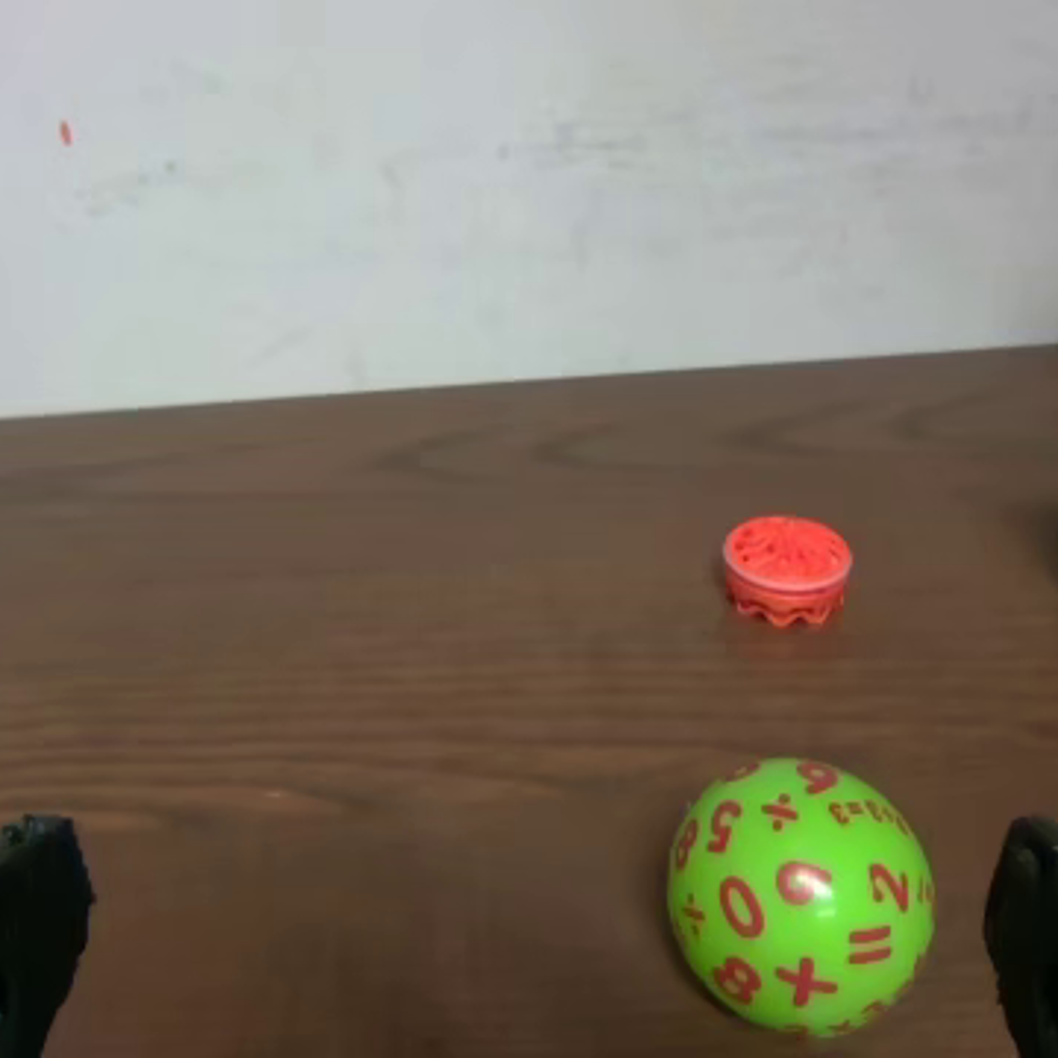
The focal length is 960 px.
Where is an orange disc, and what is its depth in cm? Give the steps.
Location: (786, 553)
Opposite edges: (727, 570), (847, 570)
Span in the image = 847 - 727 = 120 px
Real span ≈ 4.8 cm
Depth = focal length * real span / span in the image = 960 * 4.8 / 120 = 38.4 cm
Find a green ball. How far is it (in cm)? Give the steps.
Location: (797, 856)
Opposite edges: (668, 896), (933, 896)
Span in the image = 933 - 668 = 265 px
Real span ≈ 6.1 cm
Depth = focal length * real span / span in the image = 960 * 6.1 / 265 = 22.1 cm
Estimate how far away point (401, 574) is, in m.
0.433
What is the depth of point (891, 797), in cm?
31.0
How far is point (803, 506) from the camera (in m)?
0.467
